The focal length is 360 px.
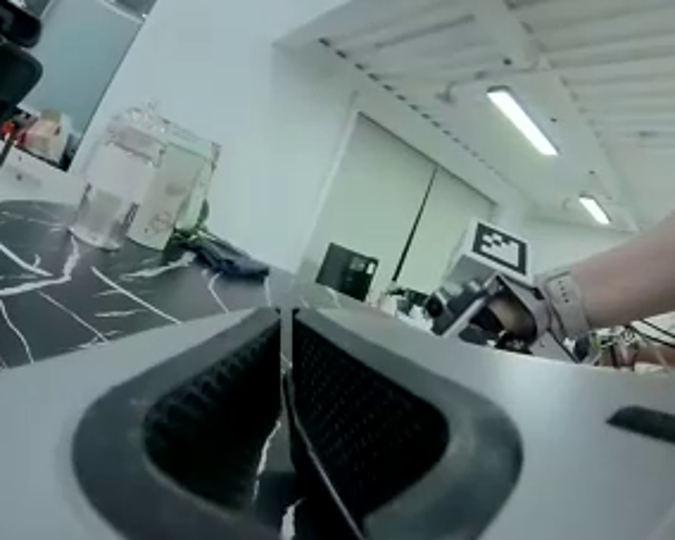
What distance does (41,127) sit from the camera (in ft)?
6.57

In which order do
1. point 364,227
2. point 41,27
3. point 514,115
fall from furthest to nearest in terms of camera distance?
point 364,227 → point 514,115 → point 41,27

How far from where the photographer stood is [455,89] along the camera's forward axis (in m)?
3.04

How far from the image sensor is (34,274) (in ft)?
0.82

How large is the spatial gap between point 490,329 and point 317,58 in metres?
3.64

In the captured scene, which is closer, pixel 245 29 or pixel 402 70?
pixel 245 29

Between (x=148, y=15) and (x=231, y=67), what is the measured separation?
90.5 cm

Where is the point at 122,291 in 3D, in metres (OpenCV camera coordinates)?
(-0.205, 0.032, 0.325)

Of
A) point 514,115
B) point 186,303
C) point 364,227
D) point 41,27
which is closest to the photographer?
point 186,303

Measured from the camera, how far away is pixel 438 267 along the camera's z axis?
5.39 metres

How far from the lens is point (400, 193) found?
4.56m

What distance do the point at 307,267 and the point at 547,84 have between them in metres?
2.99

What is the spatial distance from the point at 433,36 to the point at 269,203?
7.110ft

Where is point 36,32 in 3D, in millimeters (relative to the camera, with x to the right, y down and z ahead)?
(-1244, -875, 933)

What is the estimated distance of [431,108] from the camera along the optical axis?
3.85 metres

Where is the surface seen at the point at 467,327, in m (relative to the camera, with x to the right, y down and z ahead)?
(0.100, 0.047, 0.292)

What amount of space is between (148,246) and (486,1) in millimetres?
2363

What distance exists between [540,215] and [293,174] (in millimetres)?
4722

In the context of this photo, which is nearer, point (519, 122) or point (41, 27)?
point (41, 27)

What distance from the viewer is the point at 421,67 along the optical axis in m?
3.03

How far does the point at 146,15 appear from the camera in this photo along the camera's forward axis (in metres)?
2.37

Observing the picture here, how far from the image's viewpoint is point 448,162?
4.70m

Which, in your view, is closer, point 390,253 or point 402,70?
point 402,70
